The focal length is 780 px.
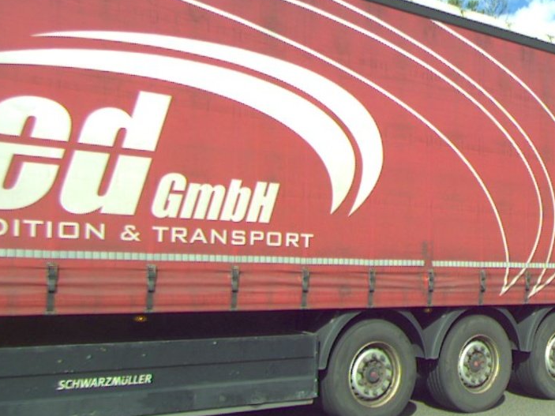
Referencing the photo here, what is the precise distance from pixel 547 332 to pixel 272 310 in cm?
322

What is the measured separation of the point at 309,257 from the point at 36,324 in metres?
2.10

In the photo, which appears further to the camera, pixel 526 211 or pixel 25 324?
pixel 526 211

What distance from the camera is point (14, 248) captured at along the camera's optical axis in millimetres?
5669

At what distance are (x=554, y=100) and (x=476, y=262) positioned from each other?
2.06 m

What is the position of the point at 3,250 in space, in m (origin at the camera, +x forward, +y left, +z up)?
(5.63, 1.74, -0.28)

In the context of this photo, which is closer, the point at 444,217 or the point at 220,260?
the point at 220,260

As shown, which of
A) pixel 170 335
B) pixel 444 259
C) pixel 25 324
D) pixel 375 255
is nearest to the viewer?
pixel 25 324

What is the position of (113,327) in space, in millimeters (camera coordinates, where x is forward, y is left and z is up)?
(6293, 1200, -873)

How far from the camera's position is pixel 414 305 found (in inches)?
301

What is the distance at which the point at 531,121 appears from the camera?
813 centimetres

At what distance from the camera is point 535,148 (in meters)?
8.11

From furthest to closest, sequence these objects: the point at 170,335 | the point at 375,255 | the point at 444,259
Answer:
the point at 444,259
the point at 375,255
the point at 170,335

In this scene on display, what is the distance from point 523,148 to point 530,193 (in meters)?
0.48

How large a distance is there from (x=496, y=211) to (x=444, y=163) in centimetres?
82

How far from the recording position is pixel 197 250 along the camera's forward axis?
21.4 feet

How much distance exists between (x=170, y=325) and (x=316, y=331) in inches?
52.1

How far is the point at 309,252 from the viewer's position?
6.75 metres

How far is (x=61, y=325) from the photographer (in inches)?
241

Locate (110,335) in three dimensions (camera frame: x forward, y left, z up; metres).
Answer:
(6.36, 1.24, -0.94)

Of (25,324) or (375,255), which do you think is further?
(375,255)

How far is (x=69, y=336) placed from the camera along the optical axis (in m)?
6.20

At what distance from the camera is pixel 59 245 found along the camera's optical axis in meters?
5.80
